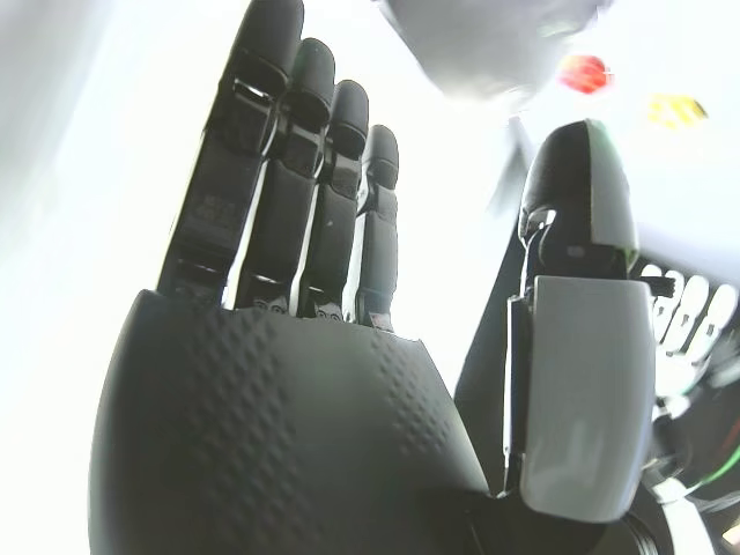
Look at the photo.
Operator: From where this photo was taken, how far away is the point at 687,134, in centimetres?
Robot: 45.4 cm
Operator: Looking at this photo, what's the depth of the point at 695,143, in centimetres?
Robot: 45.8 cm
Operator: Estimate how far from the lens the point at 661,152 is. Report lengths in centimetres.
Robot: 50.1 cm
